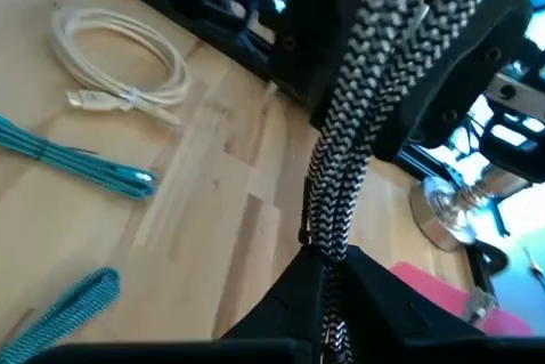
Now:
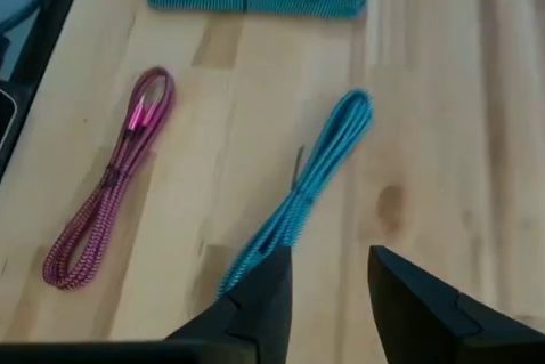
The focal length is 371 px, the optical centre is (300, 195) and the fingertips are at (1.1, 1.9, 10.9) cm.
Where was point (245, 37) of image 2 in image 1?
[24, 182]
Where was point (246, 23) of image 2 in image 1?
[33, 169]
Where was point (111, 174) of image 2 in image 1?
out of view
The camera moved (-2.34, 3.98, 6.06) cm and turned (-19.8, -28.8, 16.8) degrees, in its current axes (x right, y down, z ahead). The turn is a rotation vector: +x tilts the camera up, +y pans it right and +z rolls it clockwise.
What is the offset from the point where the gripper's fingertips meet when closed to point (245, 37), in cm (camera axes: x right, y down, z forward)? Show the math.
Same point in image 1: (24, 182)
Lens distortion: small
Without the rotation = (24, 182) rotated by (19.8, 28.8, -16.8) degrees = (232, 107)
Disparity in y = 107 - 37 = 70 px
Pixels from centre = 107 - 195 = -88 px
Depth = (focal length * move down - pixels from centre * move ahead) / disparity = (371 * 3.98 - (-88) * 6.06) / 70 = (1476.58 - (-533.28)) / 70 = 2009.86 / 70 = 28.7 cm
Right of the camera: about -4.3 cm
Down from the camera: about -12.4 cm
From the fingertips = (right, down, depth) - fingertips = (-4.3, -12.4, 28.7) - (1.1, 1.9, 10.9) = (-5.4, -14.3, 17.8) cm
Would closing now pinch that exact spot? no
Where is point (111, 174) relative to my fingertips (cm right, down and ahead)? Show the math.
Same point in image 1: out of view, so can't triangulate
Depth: about 22.9 cm
Right of the camera: about -11.8 cm
Down from the camera: about -1.4 cm
From the fingertips = (right, down, depth) - fingertips = (-11.8, -1.4, 22.9) - (1.1, 1.9, 10.9) = (-12.9, -3.3, 12.0) cm
Would closing now pinch that exact spot? no
